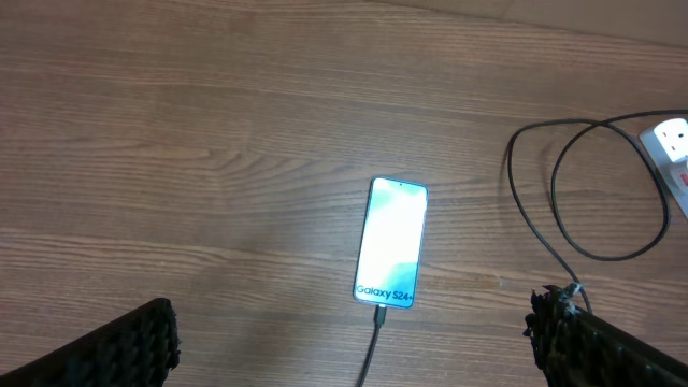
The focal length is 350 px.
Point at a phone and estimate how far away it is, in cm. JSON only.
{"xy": [385, 281], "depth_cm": 43.3}
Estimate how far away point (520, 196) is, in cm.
48.2
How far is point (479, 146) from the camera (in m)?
0.49
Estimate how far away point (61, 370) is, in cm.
6.3
